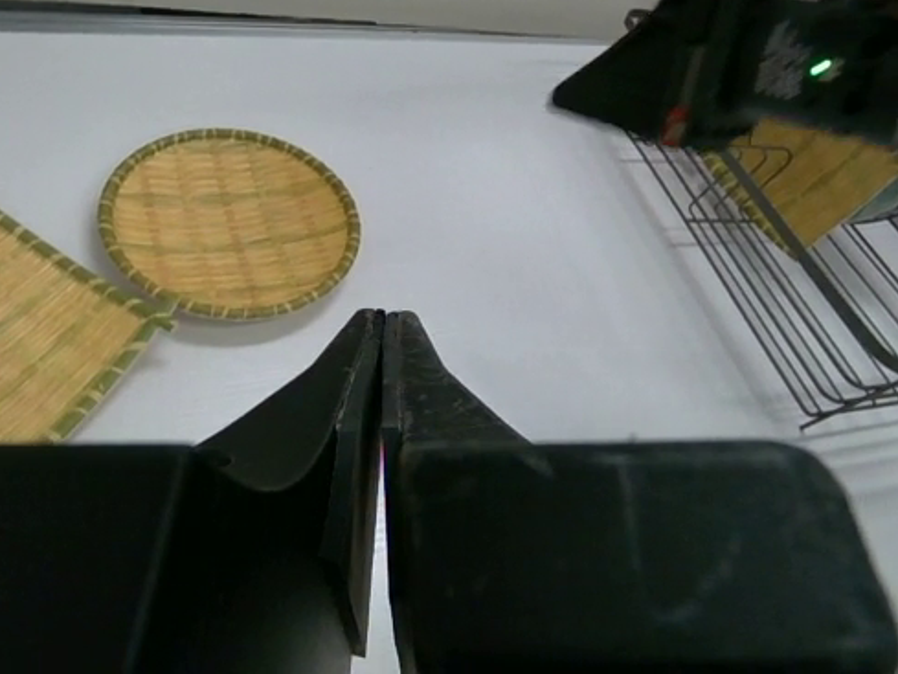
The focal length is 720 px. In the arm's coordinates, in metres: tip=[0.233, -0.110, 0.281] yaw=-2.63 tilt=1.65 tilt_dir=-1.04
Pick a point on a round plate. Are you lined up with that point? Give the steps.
Round plate: at (228, 223)
Spot straight below the gripper: (255, 659)
Offset right in the image ≈ -0.059 m
Offset up in the image ≈ 0.272 m
Image right, in the arm's axes = (cos(yaw), sin(yaw)) = (cos(-2.63), sin(-2.63)) = (-0.872, -0.490)
Image up, in the arm's axes = (-sin(yaw), cos(yaw)) = (0.490, -0.872)
Move = offset right × image right + offset up × image up = -0.059 × (-0.872, -0.490) + 0.272 × (0.490, -0.872) = (0.185, -0.208) m
Goal = tip + move = (0.233, -0.110) + (0.185, -0.208) = (0.418, -0.318) m
Distance to move = √(0.185² + (-0.208)²) = 0.278 m
Lined up (within 0.02 m)? 0.278 ≥ 0.02, so no
